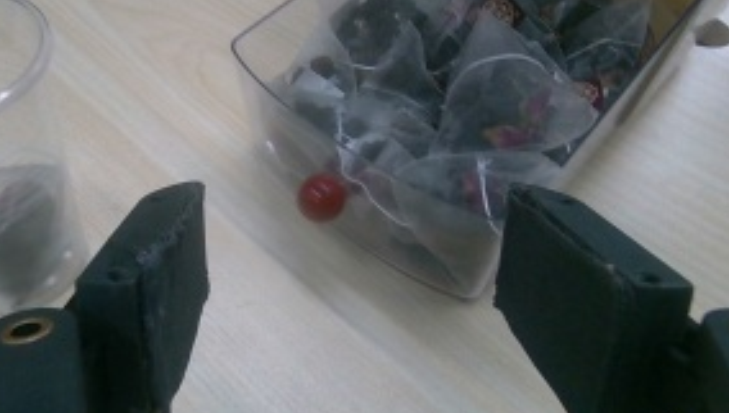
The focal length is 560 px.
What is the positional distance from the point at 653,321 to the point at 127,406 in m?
0.067

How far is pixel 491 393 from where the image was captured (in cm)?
19.7

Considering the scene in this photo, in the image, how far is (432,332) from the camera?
207 mm

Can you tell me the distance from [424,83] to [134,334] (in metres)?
0.186

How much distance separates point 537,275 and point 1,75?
0.170 metres

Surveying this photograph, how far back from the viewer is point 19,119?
0.430ft

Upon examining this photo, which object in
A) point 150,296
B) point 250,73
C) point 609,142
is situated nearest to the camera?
point 150,296

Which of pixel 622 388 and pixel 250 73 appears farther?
pixel 250 73

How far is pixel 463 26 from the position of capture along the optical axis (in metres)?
0.226

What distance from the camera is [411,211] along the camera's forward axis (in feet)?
0.609

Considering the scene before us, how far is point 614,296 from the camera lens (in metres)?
0.074

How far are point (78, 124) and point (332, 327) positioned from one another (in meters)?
0.151

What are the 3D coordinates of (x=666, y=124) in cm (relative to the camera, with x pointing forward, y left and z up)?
(30.5, -15.5, 4.3)

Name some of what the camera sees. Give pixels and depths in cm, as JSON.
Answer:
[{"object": "dispenser tray", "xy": [476, 78], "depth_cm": 19.7}]

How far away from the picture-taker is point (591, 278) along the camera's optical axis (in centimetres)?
7.9

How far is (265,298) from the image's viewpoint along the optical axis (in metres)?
0.205

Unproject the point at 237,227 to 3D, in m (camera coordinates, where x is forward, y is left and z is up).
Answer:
(0.222, 0.052, -0.008)

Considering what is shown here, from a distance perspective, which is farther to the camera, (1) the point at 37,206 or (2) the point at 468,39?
(2) the point at 468,39
